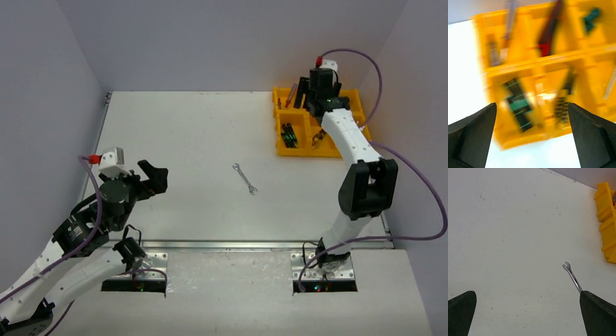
Tell me whether the jaws would still fall short of the silver wrench at column 572, row 275 once pushed 10 cm along their axis. Return JSON.

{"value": true}

How far do I need to slide sideways to line up with the silver wrench at column 572, row 275 in centimetres? A rough figure will do. Return JSON. Count right as positive.

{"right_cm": 12}

